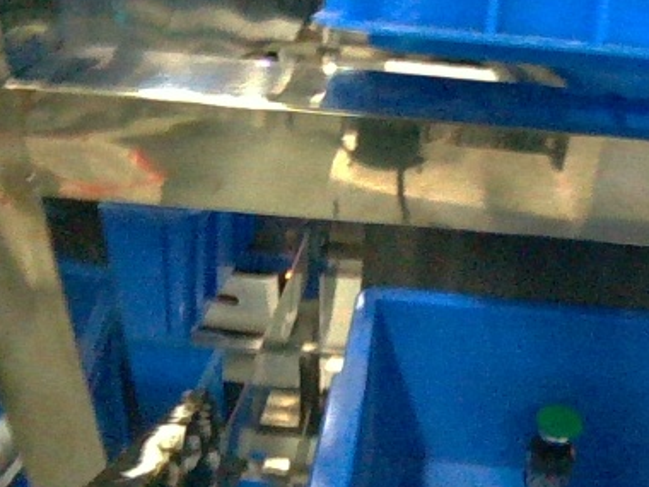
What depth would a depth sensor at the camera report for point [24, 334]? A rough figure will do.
About 26 centimetres
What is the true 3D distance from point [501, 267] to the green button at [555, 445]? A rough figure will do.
About 16 centimetres
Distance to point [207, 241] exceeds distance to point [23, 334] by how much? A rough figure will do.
About 55 centimetres
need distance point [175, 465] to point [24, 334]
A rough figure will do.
About 19 centimetres
